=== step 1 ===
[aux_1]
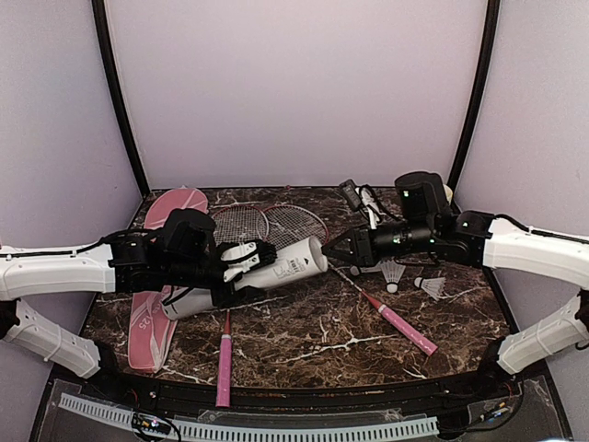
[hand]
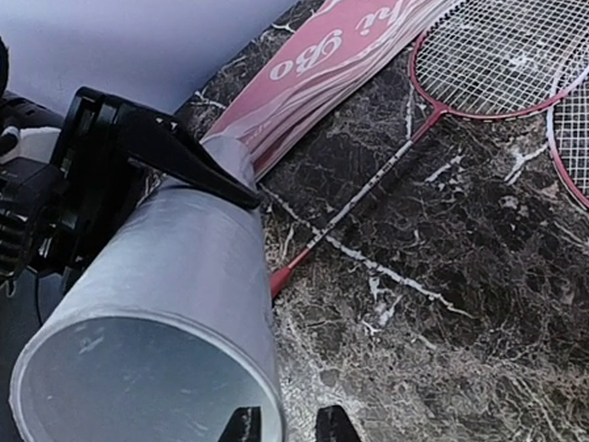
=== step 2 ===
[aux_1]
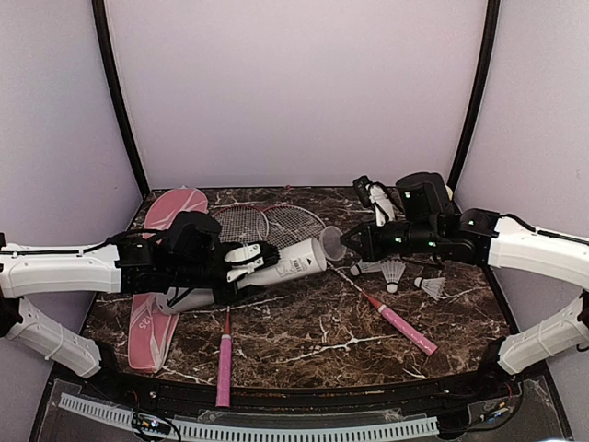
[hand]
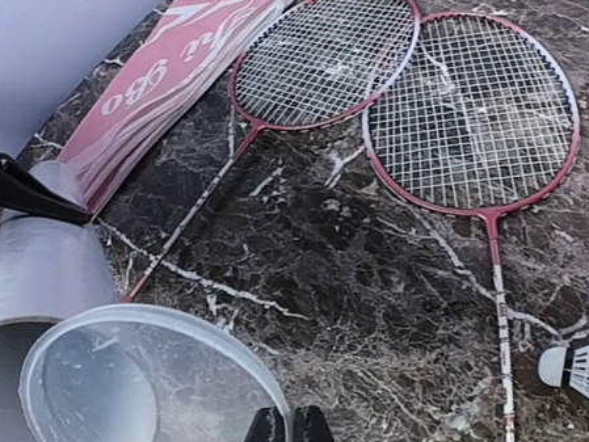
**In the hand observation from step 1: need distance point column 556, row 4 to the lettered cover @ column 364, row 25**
About 9.5 in

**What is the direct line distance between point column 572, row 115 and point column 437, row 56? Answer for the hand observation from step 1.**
About 6.5 in

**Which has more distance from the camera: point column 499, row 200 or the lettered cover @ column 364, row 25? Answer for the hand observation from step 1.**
The lettered cover @ column 364, row 25

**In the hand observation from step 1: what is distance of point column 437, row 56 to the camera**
About 17.5 in

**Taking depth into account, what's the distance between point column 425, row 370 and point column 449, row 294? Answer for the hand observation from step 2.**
About 2.3 in

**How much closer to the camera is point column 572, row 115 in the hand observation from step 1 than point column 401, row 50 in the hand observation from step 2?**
3.4 in

